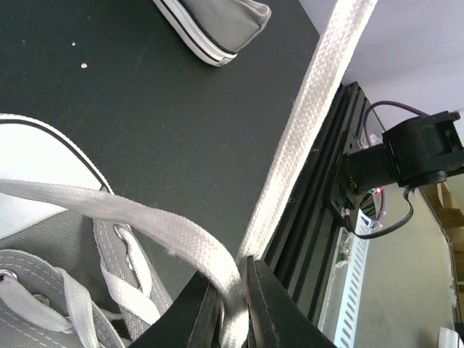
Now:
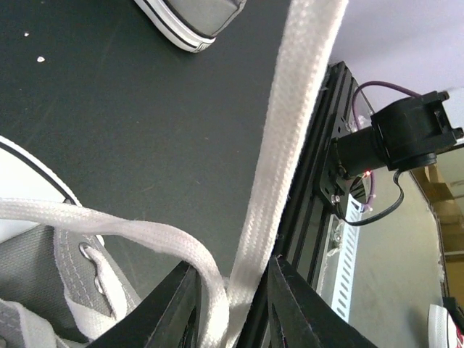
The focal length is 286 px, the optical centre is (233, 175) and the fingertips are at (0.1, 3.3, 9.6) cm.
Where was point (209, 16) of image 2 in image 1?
[232, 33]
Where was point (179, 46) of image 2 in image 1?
[203, 59]
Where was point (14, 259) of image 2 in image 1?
[60, 231]
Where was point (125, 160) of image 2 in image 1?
[150, 159]
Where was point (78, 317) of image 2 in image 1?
[111, 287]
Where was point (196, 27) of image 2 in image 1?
[220, 43]
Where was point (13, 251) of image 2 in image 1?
[59, 224]
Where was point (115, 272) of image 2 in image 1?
[142, 253]
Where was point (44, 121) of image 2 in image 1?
[84, 119]
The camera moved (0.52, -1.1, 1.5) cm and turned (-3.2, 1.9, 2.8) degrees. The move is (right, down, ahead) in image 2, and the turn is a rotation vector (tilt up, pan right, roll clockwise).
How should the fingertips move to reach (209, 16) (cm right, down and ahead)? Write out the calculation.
Match in image 1: (232, 33)
Lens distortion: small
With the camera's turn undone = (232, 33) rotated by (3.2, -1.9, -2.8) degrees = (215, 13)
Disparity in x = 215 − 209 = 6 px, too small to triangulate
Depth by eye ≈ 24.9 cm
Right of the camera ≈ -2.1 cm
Down from the camera ≈ -14.1 cm
From the fingertips = (right, down, depth) − fingertips = (-2.1, -14.1, 24.9) − (0.1, 3.3, 9.6) = (-2.2, -17.4, 15.3) cm
Is that point where the fingertips would close? no
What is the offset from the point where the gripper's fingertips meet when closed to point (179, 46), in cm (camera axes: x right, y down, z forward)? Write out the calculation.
Match in image 1: (203, 59)
Lens distortion: small
With the camera's turn undone = (203, 59) rotated by (3.2, -1.9, -2.8) degrees = (186, 41)
Disparity in x = 186 − 179 = 7 px, too small to triangulate
Depth by eye ≈ 26.9 cm
Right of the camera ≈ -5.1 cm
Down from the camera ≈ -12.4 cm
From the fingertips = (right, down, depth) − fingertips = (-5.1, -12.4, 26.9) − (0.1, 3.3, 9.6) = (-5.2, -15.7, 17.3) cm
Is that point where the fingertips would close? no
